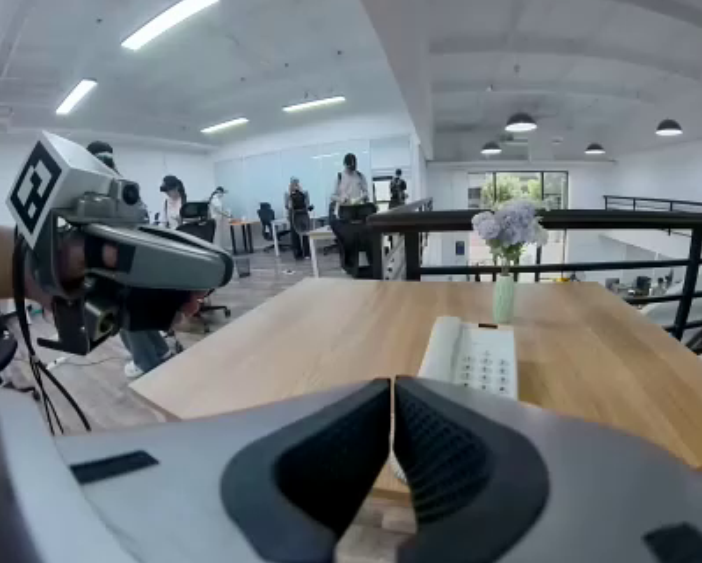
> Find the real distance, not the image one, between the spot at pixel (590, 134) and the spot at pixel (343, 131). A rough figure will do.
5.9 metres
> Find the real distance, not the image one, between the telephone located at (472, 359) and the spot at pixel (572, 245). A rough figure will do.
6.1 metres
> Find the real distance, not the image one, between the spot at pixel (187, 139) and the spot at pixel (555, 187). A rough figure will do.
8.9 metres
> Find the real distance, not the image one, between the spot at pixel (542, 27) and the spot at pixel (292, 14). A rough figure will do.
3.3 metres
> Range to the spot at pixel (343, 131)? A rough figure will do.
5.1 metres
> Am I right that the telephone located at (472, 359) is closer to the camera than the spot at pixel (542, 27), or not? Reply YES or NO.
YES
> Is the spot at pixel (572, 245) more than 10 metres from where the picture was taken? Reply YES or NO.
NO
